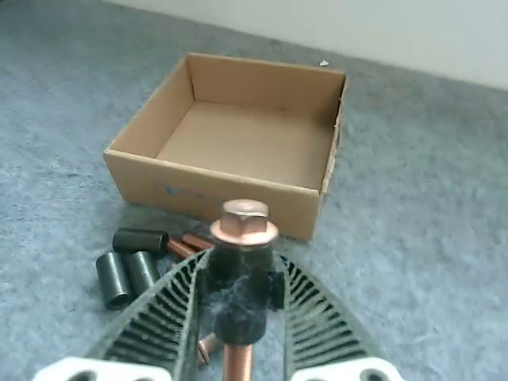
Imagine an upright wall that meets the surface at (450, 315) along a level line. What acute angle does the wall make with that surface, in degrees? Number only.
90
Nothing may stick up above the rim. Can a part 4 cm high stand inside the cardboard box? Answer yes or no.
Yes
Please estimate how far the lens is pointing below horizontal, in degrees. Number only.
49
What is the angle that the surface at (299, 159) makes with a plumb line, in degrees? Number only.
89
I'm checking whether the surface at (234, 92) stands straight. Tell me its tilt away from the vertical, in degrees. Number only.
1
